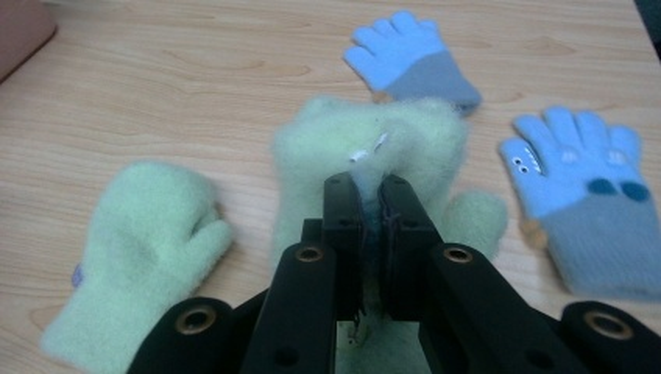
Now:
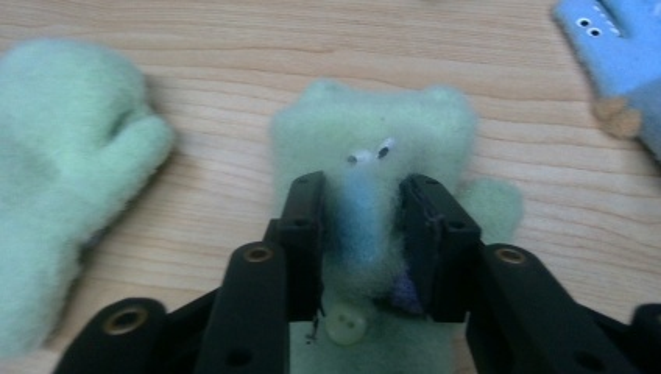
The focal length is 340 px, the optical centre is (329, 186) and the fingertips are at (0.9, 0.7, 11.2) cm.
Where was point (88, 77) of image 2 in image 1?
[181, 193]
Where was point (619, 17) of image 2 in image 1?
[542, 159]
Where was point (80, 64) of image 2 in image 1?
[176, 184]
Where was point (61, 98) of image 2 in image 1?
[163, 207]
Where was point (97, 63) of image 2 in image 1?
[186, 182]
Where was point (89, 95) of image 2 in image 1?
[182, 206]
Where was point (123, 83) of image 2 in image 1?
[202, 196]
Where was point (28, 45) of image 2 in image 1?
[141, 166]
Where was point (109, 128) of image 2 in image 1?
[192, 227]
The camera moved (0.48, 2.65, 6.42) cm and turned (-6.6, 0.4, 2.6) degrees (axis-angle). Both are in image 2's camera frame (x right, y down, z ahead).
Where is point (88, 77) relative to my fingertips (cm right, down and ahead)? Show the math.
Same point in image 1: (181, 193)
Lens distortion: small
With the camera's turn undone = (181, 193) rotated by (6.6, -0.4, -2.6) degrees = (177, 161)
Disparity in x = 177 - 88 = 89 px
Pixels from centre = 177 - 329 = -152 px
Depth = (focal length × move right - pixels from centre × move ahead) / disparity = (340 × 0.48 - (-152) × 6.42) / 89 = (163.2 - (-975.84)) / 89 = 1139.04 / 89 = 12.8 cm
Right of the camera ≈ -9.2 cm
Down from the camera ≈ -4.2 cm
From the fingertips = (right, down, depth) - fingertips = (-9.2, -4.2, 12.8) - (0.9, 0.7, 11.2) = (-10.1, -4.9, 1.6) cm
Between the fingers? no
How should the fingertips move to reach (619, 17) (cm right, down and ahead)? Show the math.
Same point in image 1: (542, 159)
Lens distortion: small
With the camera's turn undone = (542, 159) rotated by (6.6, -0.4, -2.6) degrees = (540, 109)
Disparity in y = 109 - 17 = 92 px
Pixels from centre = 109 - 186 = -77 px
Depth = (focal length × move down - pixels from centre × move ahead) / disparity = (340 × 2.65 - (-77) × 6.42) / 92 = (901 - (-494.34)) / 92 = 1395.34 / 92 = 15.2 cm
Right of the camera = (x - centre x) × depth / focal length = (619 - 329) × 15.2 / 340 = 13.0 cm
Down from the camera = (y - centre y) × depth / focal length = (17 - 186) × 15.2 / 340 = -7.6 cm
From the fingertips = (right, down, depth) - fingertips = (13.0, -7.6, 15.2) - (0.9, 0.7, 11.2) = (12.1, -8.3, 4.0) cm
Between the fingers? no
